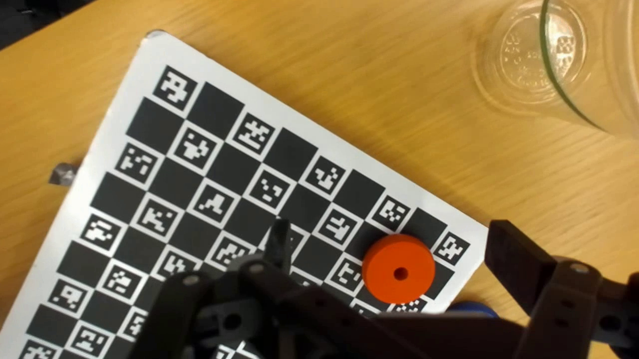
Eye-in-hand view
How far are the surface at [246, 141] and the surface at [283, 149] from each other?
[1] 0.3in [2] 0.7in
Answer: 2
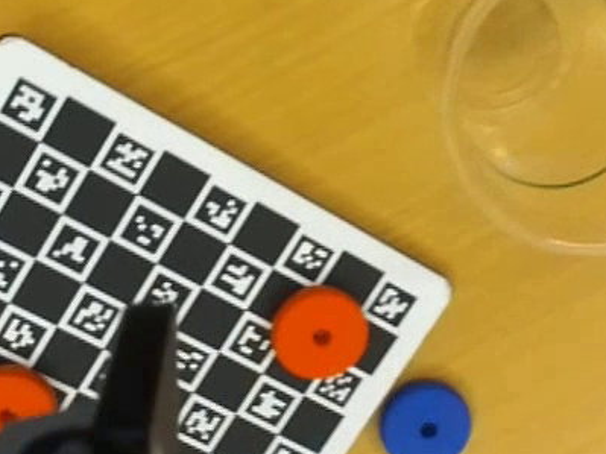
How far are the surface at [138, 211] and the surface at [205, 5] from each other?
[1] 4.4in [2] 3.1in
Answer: 2
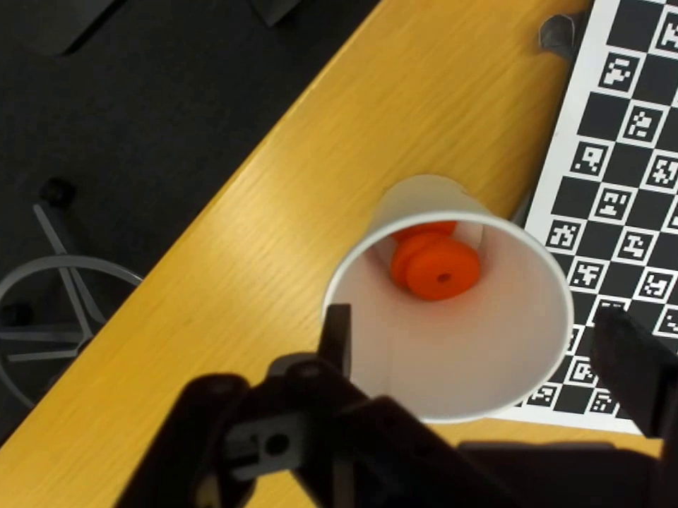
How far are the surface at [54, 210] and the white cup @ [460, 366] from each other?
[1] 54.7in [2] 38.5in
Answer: 1
